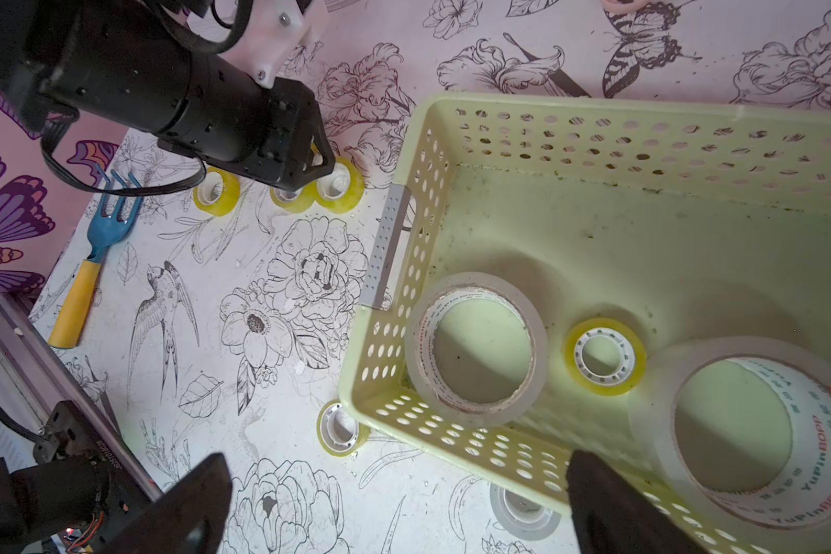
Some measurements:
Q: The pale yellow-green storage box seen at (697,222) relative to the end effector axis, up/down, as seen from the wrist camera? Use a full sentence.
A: The vertical component of the pale yellow-green storage box's offset from the gripper axis, in the wrist image, is 7 mm up.
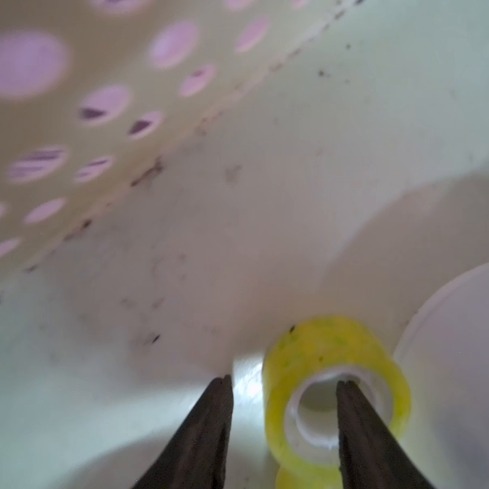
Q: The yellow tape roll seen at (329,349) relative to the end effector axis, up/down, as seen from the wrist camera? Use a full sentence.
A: The vertical component of the yellow tape roll seen at (329,349)'s offset from the gripper axis, in the wrist image, is 24 mm up.
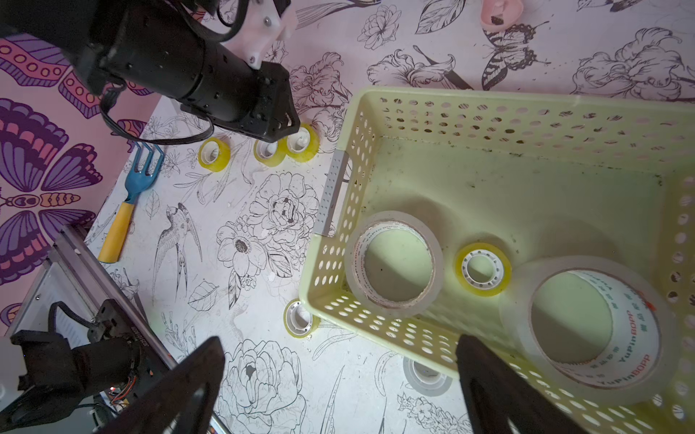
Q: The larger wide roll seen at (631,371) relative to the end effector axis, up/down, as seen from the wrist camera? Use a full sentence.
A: The vertical component of the larger wide roll seen at (631,371)'s offset from the gripper axis, in the wrist image, is 92 mm down.
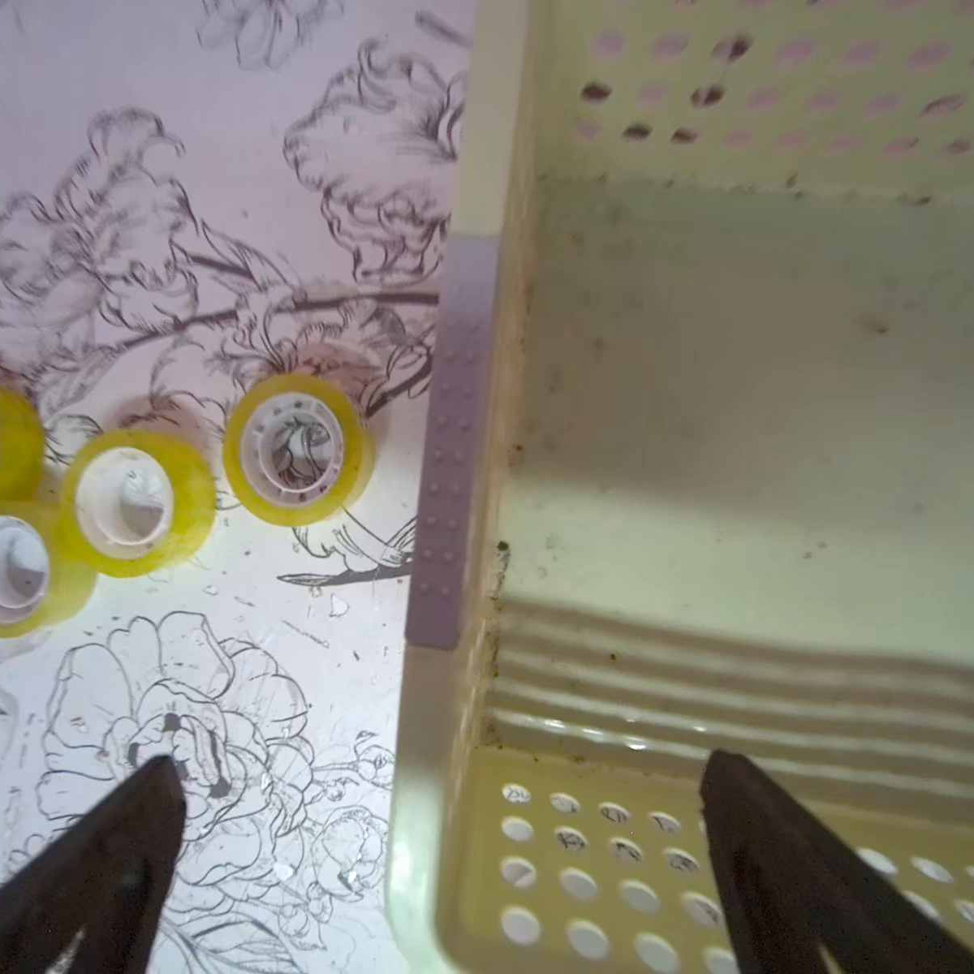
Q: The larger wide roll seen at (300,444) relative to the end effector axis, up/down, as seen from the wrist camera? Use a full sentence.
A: The vertical component of the larger wide roll seen at (300,444)'s offset from the gripper axis, in the wrist image, is 8 mm up.
